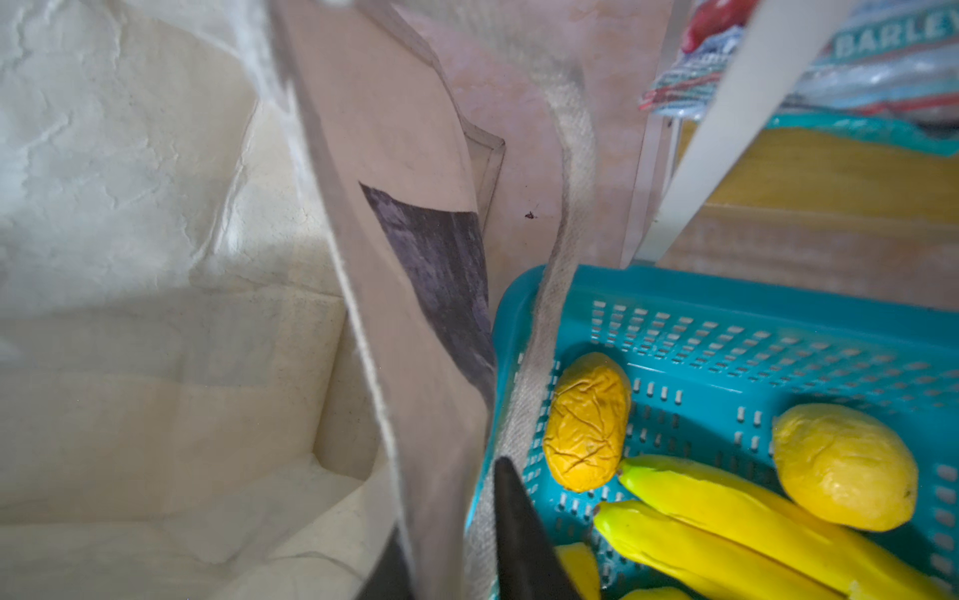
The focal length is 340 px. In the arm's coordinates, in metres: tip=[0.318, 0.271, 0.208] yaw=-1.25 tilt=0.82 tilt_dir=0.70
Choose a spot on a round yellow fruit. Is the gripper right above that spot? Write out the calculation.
Round yellow fruit: at (847, 467)
Going straight down, the gripper lands at: (542, 424)
Offset right in the image ≈ 0.148 m
Offset up in the image ≈ -0.014 m
Image right, in the arm's axes = (cos(yaw), sin(yaw)) = (cos(-1.25), sin(-1.25)) = (0.315, -0.949)
Image up, in the arm's axes = (-sin(yaw), cos(yaw)) = (0.949, 0.315)
Move = offset right · image right + offset up · image up = 0.148 · (0.315, -0.949) + (-0.014) · (0.949, 0.315) = (0.033, -0.145) m
New position = tip + move = (0.318, 0.271) + (0.033, -0.145) = (0.351, 0.126) m
Distance to move = √(0.033² + (-0.145)²) = 0.149 m
Lined up (within 0.02 m)? 0.149 ≥ 0.02, so no
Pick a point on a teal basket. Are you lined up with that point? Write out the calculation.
Teal basket: at (727, 351)
Going straight down, the gripper lands at: (542, 424)
Offset right in the image ≈ 0.107 m
Offset up in the image ≈ 0.040 m
Image right, in the arm's axes = (cos(yaw), sin(yaw)) = (cos(-1.25), sin(-1.25)) = (0.315, -0.949)
Image up, in the arm's axes = (-sin(yaw), cos(yaw)) = (0.949, 0.315)
Move = offset right · image right + offset up · image up = 0.107 · (0.315, -0.949) + 0.040 · (0.949, 0.315) = (0.072, -0.089) m
New position = tip + move = (0.318, 0.271) + (0.072, -0.089) = (0.390, 0.182) m
Distance to move = √(0.072² + (-0.089)²) = 0.114 m
Lined up (within 0.02 m)? 0.114 ≥ 0.02, so no
